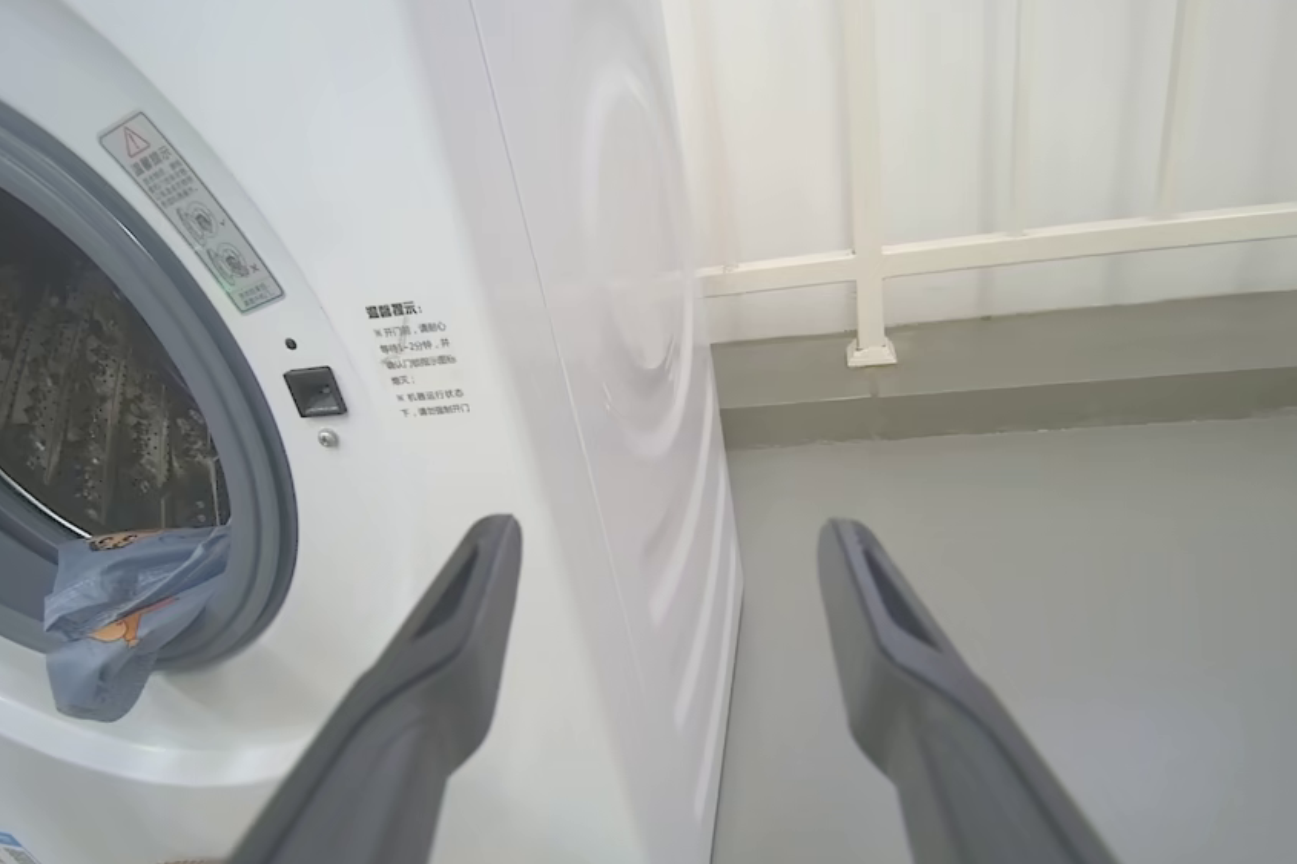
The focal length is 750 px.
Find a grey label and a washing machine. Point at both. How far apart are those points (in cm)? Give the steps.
Grey label: at (132, 138), depth ≈ 27.6 cm
Washing machine: at (180, 212), depth ≈ 28.7 cm
Offset in the image plane ≈ 2.8 cm
Depth offset = 28.7 − 27.6 = 1.1 cm
Straight-line distance = √(offset in the image plane² + depth offset²) = √(2.8² + 1.1²) = 3.0 cm
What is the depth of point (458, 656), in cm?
7.9
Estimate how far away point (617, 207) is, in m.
0.417
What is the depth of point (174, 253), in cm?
30.2
